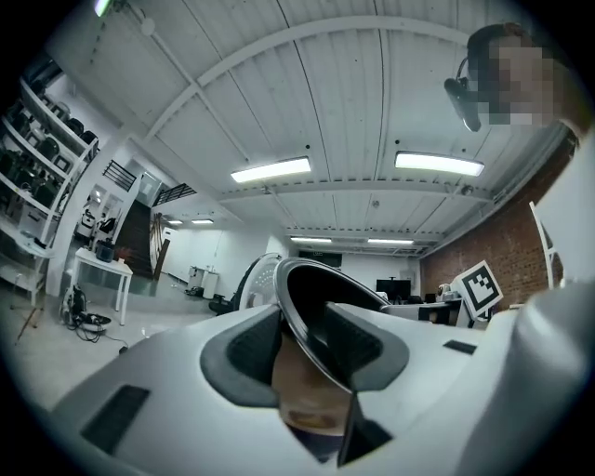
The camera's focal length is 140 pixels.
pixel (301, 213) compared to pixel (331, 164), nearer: pixel (331, 164)
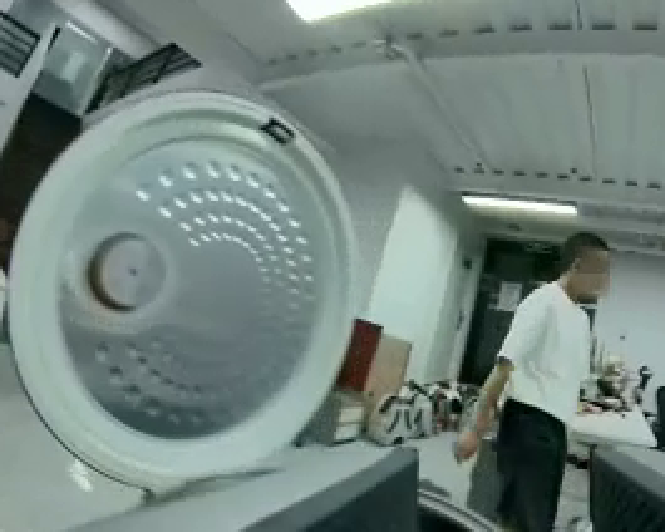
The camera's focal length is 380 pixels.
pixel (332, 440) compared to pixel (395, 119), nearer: pixel (332, 440)
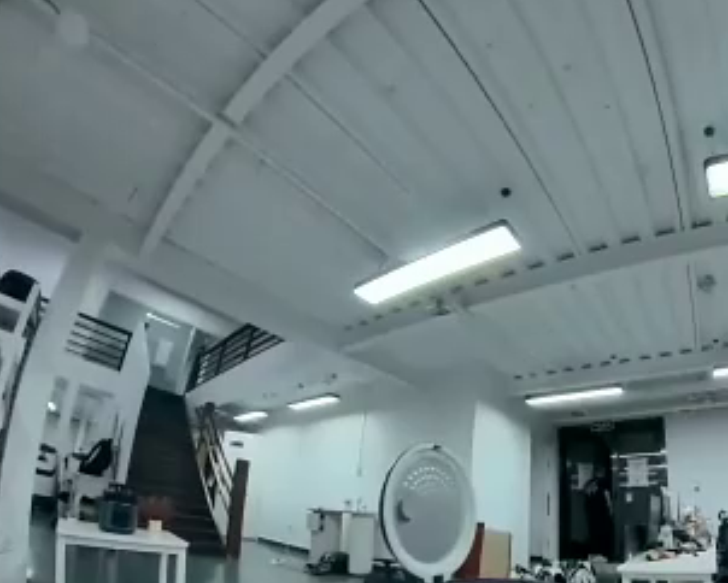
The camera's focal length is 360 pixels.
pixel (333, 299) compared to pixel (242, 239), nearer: pixel (242, 239)
